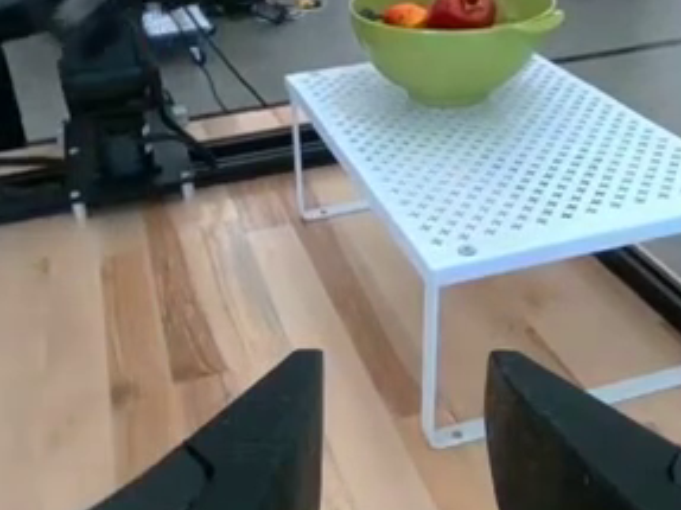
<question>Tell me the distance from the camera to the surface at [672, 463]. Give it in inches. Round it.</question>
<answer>3</answer>
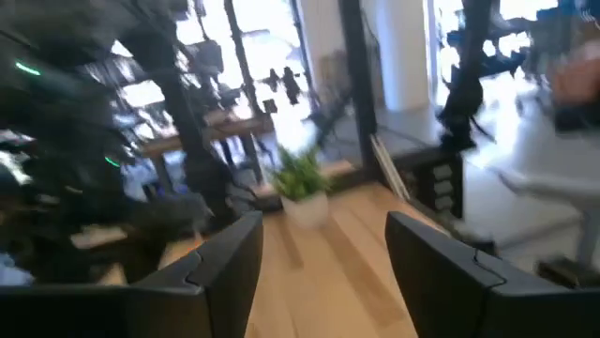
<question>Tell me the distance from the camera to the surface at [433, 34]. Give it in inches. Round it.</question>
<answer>149</answer>
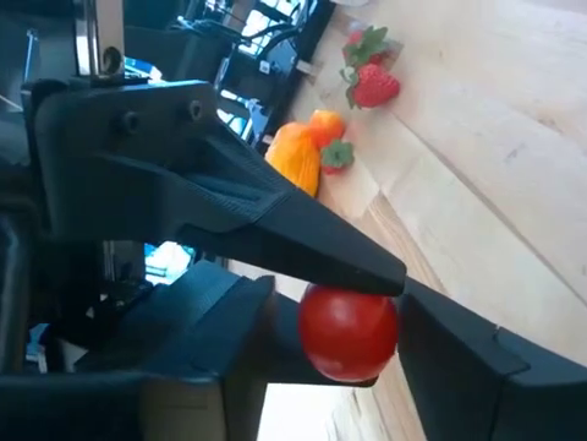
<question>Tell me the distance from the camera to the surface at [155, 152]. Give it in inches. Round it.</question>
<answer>4</answer>
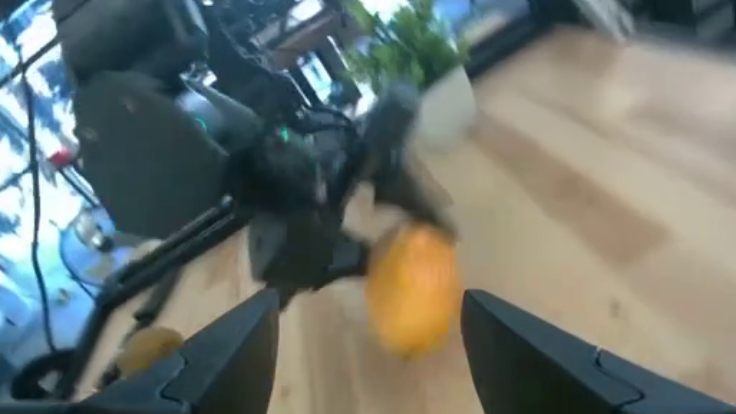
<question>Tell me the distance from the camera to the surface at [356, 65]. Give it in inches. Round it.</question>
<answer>18</answer>
